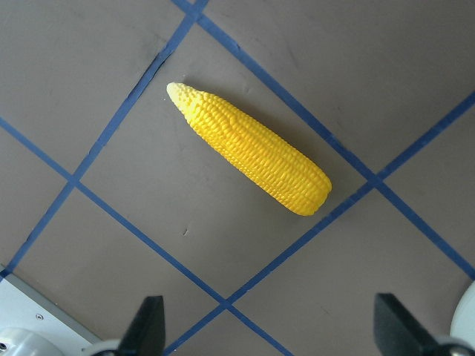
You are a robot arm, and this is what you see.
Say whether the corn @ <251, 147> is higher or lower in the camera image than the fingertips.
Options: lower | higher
higher

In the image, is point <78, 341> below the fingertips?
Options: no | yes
yes

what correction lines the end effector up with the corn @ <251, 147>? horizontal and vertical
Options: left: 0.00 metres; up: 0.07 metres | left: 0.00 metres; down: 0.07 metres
left: 0.00 metres; up: 0.07 metres

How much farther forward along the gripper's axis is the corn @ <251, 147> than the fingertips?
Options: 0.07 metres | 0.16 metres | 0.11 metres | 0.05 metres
0.16 metres

